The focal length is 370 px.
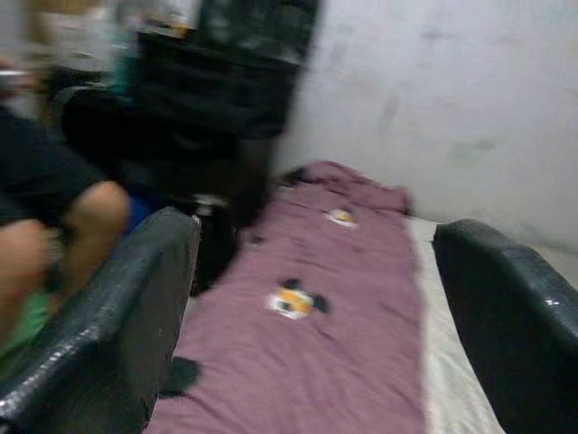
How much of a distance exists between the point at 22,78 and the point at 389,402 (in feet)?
3.499

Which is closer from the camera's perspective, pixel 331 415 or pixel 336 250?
pixel 331 415

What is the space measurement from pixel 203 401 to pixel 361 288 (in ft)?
1.396

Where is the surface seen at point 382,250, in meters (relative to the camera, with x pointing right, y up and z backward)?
(0.248, -0.101, -0.972)

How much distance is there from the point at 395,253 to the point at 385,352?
36.3 centimetres

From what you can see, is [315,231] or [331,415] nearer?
[331,415]

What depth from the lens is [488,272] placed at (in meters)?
0.076

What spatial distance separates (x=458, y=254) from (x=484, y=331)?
1.9 cm

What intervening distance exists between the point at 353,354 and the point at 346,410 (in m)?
0.113

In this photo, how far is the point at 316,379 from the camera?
0.566 metres

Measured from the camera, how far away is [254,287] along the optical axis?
0.761m

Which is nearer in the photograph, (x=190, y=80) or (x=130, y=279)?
(x=130, y=279)

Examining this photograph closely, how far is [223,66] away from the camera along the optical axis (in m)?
0.956

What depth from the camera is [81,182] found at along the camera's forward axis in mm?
868

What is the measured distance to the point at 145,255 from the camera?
0.226ft

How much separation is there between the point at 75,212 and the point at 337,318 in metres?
0.655

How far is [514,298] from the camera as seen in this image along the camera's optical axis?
0.068 m

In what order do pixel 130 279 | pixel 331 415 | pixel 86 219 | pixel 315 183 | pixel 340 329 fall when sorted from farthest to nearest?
pixel 315 183 > pixel 86 219 > pixel 340 329 > pixel 331 415 > pixel 130 279

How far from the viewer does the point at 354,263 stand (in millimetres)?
896

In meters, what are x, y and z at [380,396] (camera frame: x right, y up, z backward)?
(0.140, -0.282, -0.556)

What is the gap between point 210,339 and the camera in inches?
24.13

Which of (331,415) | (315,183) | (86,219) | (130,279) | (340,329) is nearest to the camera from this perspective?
(130,279)

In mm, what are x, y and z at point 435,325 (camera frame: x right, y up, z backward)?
(309, -240, -769)
